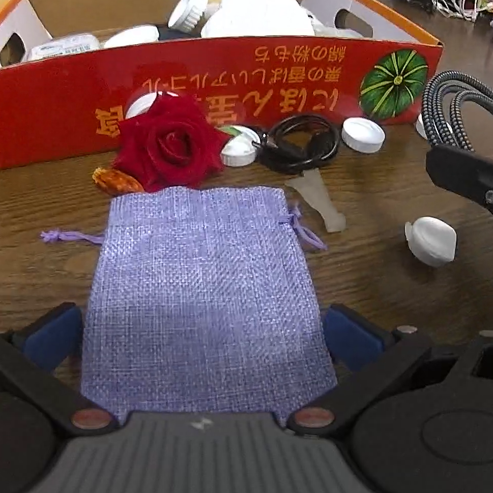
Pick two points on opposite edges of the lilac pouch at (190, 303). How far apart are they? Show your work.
Actual span ~ 9.7 cm
Edges: (87, 303), (318, 305)
Span in pixels = sqrt((318 - 87)**2 + (305 - 303)**2) = 231 px
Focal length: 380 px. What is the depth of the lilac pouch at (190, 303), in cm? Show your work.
Distance from the camera = focal length * actual span / span in pixels = 380 * 9.7 / 231 = 16.0 cm
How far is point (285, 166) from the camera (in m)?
0.217
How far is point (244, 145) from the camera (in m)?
0.219
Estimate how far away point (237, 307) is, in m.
0.151
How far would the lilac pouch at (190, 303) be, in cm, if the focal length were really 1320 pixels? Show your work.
Distance from the camera = focal length * actual span / span in pixels = 1320 * 9.7 / 231 = 55.4 cm
